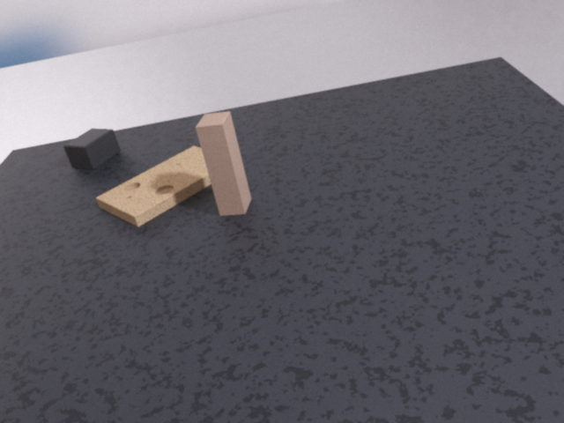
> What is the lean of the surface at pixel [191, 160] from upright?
Around 90°.
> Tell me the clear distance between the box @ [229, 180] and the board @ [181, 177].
Around 4.4 cm.
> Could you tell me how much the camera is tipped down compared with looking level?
Around 30°.
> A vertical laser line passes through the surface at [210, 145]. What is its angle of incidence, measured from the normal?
Around 90°.
